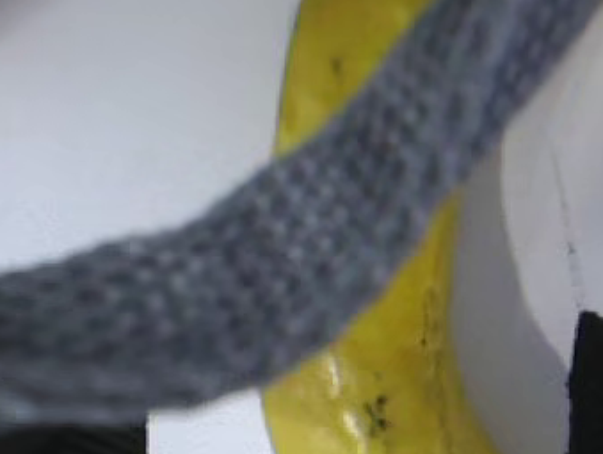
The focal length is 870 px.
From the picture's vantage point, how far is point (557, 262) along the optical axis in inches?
7.34

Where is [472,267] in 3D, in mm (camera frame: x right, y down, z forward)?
(38, 9, 191)

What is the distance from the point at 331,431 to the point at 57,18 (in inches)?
4.21

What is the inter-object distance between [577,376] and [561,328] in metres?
0.077

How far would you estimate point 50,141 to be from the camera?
201 millimetres

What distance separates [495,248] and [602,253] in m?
0.023

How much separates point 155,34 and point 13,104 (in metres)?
0.037

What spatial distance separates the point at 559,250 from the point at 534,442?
0.143 ft

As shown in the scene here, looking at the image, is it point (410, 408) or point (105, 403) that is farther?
point (410, 408)

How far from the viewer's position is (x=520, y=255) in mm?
188

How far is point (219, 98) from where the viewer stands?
0.630 feet

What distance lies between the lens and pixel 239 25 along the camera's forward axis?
18.8 centimetres

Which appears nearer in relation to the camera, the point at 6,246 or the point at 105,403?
the point at 105,403

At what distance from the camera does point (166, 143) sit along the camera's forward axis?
0.196 metres

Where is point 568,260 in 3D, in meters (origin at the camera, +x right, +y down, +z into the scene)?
(0.058, 0.007, 0.186)

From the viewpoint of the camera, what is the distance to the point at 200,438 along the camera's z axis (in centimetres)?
21.2

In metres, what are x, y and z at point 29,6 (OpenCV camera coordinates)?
(-0.060, -0.049, 0.196)

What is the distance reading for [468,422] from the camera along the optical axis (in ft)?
0.622

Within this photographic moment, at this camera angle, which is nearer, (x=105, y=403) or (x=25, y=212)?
(x=105, y=403)

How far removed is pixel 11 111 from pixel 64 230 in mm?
29

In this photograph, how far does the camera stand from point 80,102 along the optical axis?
0.198 m
